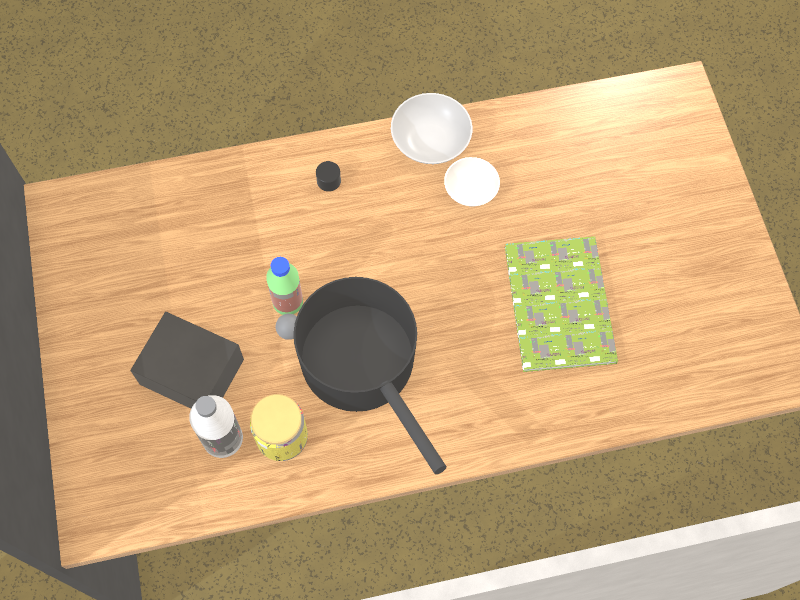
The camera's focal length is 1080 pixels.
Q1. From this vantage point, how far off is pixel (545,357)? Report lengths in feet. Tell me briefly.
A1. Roughly 6.0 ft from the viewpoint.

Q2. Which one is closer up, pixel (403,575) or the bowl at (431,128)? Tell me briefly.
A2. The bowl at (431,128), it seems.

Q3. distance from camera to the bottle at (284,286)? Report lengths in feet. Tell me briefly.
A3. Roughly 5.8 ft.

